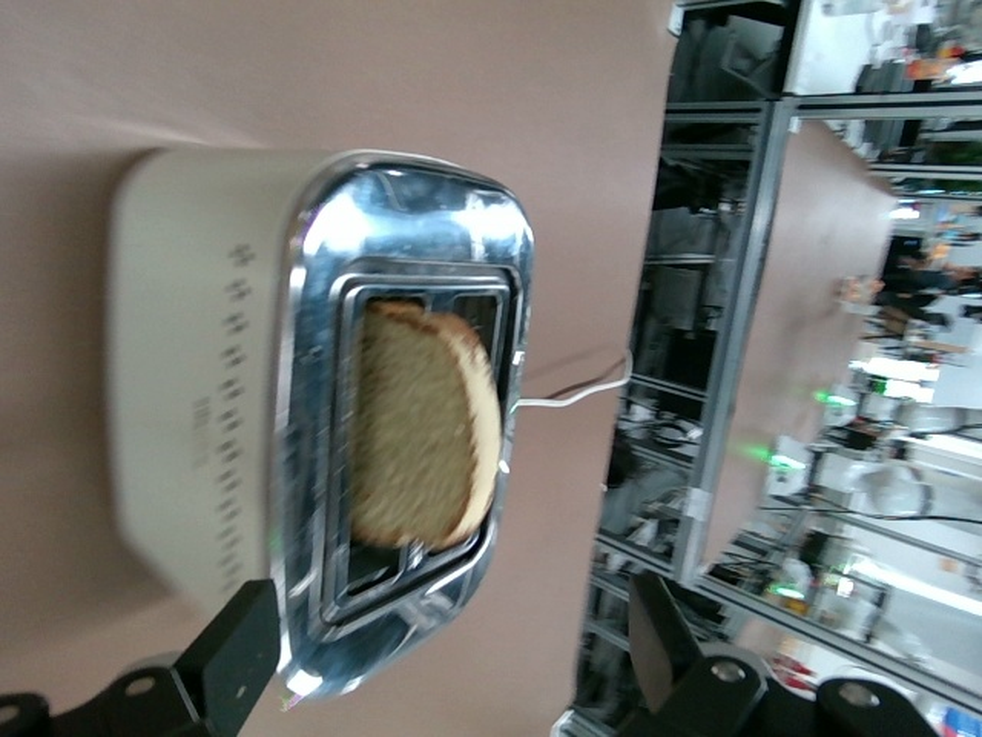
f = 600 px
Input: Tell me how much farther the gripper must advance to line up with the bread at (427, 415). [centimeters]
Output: 8.4
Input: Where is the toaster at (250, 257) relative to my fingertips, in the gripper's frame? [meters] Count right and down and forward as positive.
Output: [-0.079, -0.095, 0.067]
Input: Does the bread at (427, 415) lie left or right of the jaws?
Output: left
